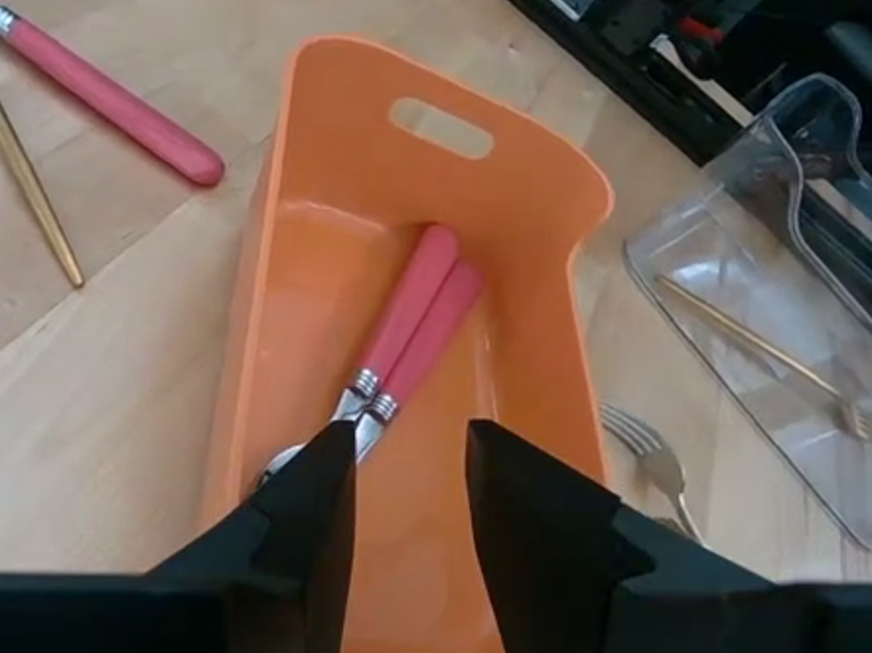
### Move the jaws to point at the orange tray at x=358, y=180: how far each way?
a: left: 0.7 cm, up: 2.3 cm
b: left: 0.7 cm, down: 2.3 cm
a

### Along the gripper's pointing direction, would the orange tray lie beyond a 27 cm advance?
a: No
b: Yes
a

